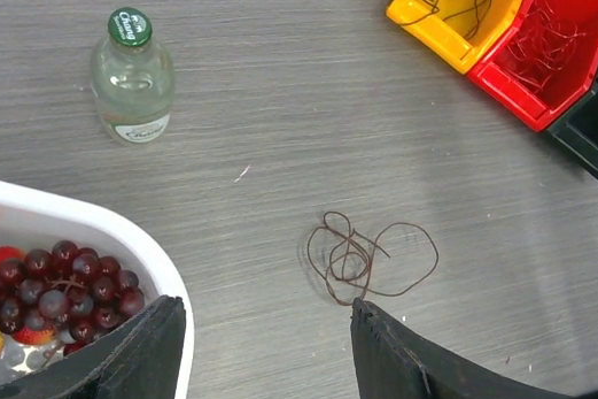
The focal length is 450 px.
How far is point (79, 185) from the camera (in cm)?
42.6
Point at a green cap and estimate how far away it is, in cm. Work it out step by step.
Position in the image: (129, 27)
Endpoints: (108, 27), (150, 27)
Apparent span = 150 - 108 = 42 px
Physical span ≈ 2.6 cm
Depth = focal length · physical span / apparent span = 450 · 2.6 / 42 = 27.9 cm
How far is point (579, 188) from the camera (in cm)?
59.6
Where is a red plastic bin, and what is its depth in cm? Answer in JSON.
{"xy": [577, 1], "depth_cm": 55.6}
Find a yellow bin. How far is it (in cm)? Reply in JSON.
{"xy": [442, 21], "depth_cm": 50.2}
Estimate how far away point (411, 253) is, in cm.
51.7
